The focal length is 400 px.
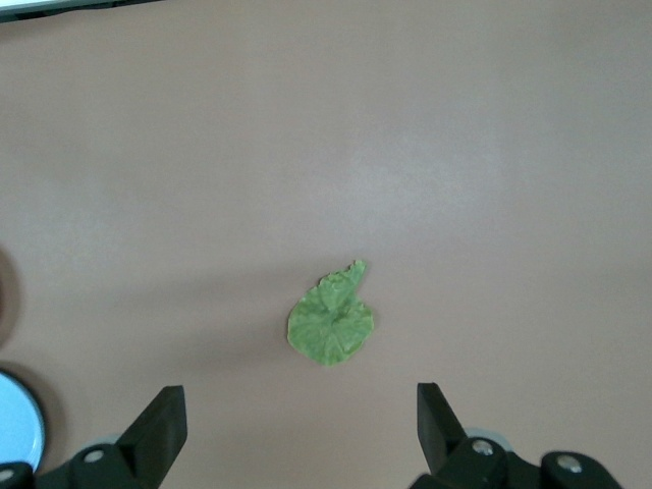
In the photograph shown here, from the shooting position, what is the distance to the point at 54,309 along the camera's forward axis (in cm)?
54.6

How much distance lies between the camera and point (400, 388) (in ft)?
1.77

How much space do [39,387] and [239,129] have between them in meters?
0.46

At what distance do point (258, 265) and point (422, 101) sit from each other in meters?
0.31

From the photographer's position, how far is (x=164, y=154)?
528 millimetres

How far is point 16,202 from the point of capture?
53.8 centimetres

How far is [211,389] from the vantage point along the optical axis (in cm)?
54.7

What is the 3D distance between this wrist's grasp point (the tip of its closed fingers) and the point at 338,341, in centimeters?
37.8

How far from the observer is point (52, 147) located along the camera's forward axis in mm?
532

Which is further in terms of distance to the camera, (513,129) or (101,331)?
(101,331)

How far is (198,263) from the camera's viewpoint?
53.6cm

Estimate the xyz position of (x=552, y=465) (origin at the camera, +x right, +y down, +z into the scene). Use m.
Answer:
(0.054, 0.053, 0.095)

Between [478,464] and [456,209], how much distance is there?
17.97 inches

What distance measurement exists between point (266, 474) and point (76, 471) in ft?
1.73

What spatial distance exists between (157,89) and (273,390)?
438 millimetres

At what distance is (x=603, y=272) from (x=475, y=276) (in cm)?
17.1

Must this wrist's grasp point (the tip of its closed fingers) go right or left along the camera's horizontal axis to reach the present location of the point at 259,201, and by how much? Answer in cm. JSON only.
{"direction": "left", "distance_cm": 8.2}

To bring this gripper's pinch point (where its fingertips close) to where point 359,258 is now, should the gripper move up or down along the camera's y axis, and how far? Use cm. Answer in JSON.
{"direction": "up", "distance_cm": 4.3}

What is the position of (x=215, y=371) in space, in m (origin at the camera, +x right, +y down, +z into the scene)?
(-0.157, 0.174, 0.545)

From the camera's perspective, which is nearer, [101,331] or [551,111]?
[551,111]

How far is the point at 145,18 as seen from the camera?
1.700 feet

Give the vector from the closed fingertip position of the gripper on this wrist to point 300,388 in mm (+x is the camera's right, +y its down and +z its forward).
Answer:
(-28, 137, 380)

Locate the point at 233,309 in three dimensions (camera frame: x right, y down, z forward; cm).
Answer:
(-12.9, 8.6, 53.9)

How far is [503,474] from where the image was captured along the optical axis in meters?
0.10
